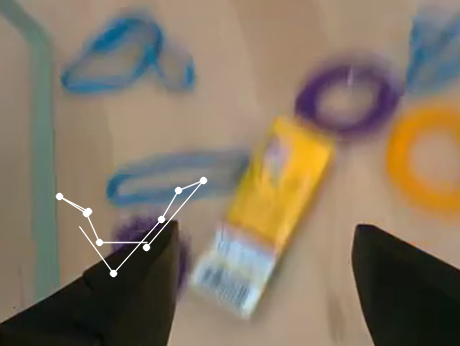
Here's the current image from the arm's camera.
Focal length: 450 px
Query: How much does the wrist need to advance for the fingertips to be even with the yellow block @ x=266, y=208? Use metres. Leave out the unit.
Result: 0.110
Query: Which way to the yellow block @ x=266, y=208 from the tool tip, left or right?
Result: right
